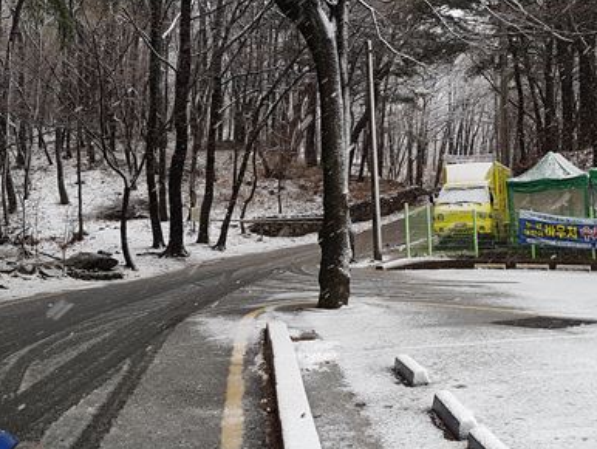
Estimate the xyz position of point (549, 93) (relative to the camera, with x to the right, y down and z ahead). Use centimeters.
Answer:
(1245, -645, 3153)

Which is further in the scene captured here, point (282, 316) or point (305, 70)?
point (305, 70)

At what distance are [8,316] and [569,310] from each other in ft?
25.8

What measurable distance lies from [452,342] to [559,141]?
29868 millimetres

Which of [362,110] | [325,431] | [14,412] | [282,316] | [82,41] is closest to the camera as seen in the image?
[325,431]

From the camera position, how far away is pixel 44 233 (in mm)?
31275

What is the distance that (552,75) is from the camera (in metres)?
32.6

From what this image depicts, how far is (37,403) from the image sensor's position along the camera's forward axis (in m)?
5.22

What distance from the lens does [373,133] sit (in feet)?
64.8

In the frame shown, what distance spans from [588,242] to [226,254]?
43.8ft

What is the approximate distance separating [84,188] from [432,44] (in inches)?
861

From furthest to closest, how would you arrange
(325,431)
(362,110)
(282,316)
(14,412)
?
(362,110) > (282,316) > (14,412) > (325,431)

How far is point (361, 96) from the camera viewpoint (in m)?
42.1

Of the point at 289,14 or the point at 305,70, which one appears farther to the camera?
the point at 305,70

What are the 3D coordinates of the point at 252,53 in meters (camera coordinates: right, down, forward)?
(-2.93, -10.99, 41.87)

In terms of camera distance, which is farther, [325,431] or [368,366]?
[368,366]

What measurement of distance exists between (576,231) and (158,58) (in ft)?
44.4

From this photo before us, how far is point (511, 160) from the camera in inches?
1974

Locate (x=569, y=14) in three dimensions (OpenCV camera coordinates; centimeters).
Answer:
(693, -534, 1607)

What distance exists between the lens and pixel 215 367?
19.9 ft

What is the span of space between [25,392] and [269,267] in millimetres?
14046

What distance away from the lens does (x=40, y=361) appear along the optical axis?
6702 mm

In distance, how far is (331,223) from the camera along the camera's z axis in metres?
9.04
